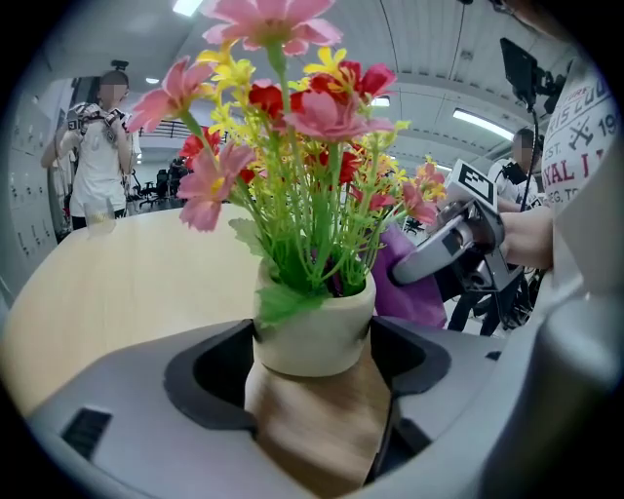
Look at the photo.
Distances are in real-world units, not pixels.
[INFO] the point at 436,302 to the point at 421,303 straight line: 21 millimetres
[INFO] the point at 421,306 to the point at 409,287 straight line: 27 millimetres
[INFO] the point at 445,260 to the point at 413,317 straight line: 67 millimetres
